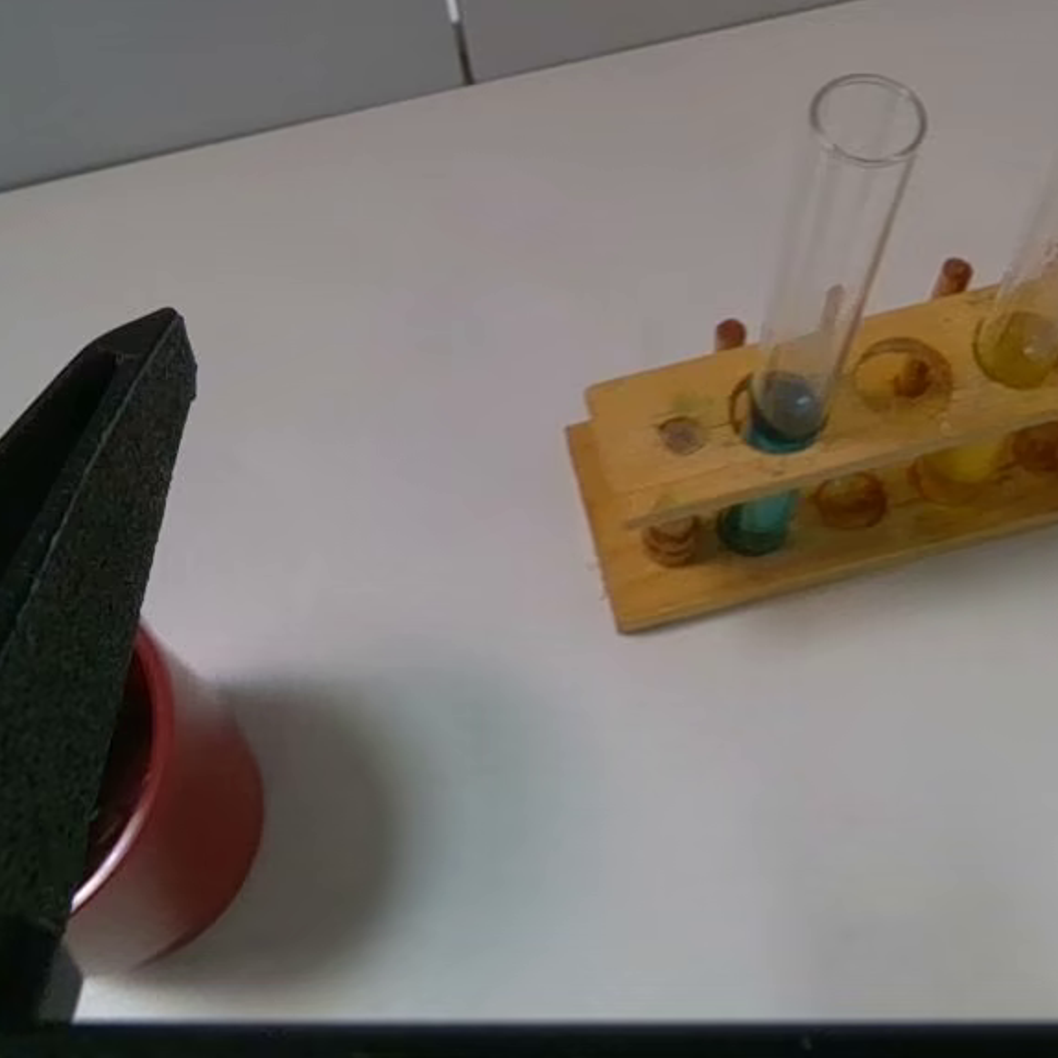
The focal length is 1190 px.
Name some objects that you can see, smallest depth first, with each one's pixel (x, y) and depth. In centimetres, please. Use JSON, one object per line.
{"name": "glass test tube", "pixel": [863, 139], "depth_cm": 19.4}
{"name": "red cup", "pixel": [176, 832], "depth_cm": 25.9}

